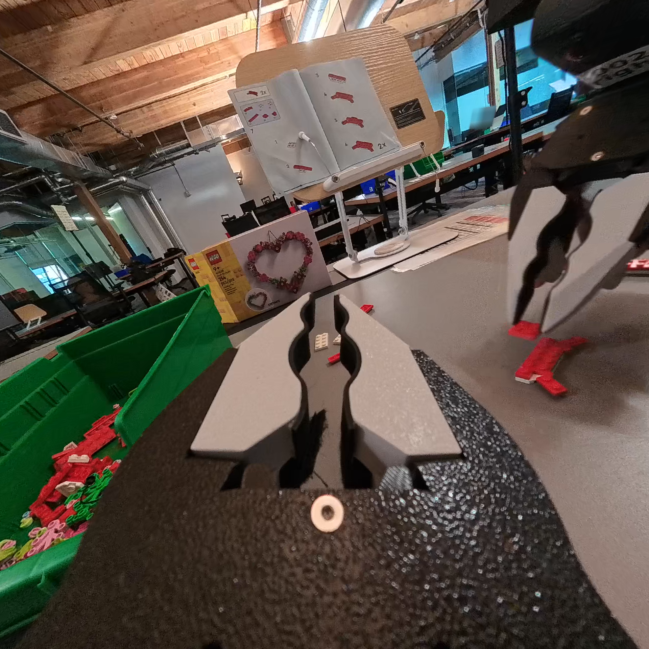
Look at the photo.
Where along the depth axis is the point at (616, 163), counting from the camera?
It's about 16.7 centimeters away.
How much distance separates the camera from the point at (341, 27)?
379.0 centimeters, roughly.
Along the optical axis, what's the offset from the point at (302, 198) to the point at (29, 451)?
About -18.5 centimeters.
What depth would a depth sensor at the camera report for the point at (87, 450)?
About 28.7 centimeters from the camera.
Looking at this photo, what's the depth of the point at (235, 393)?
7.8 centimeters.
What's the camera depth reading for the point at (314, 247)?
Roughly 48.3 centimeters.
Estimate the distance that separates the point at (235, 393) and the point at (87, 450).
Somewhere around 32.7 centimeters.
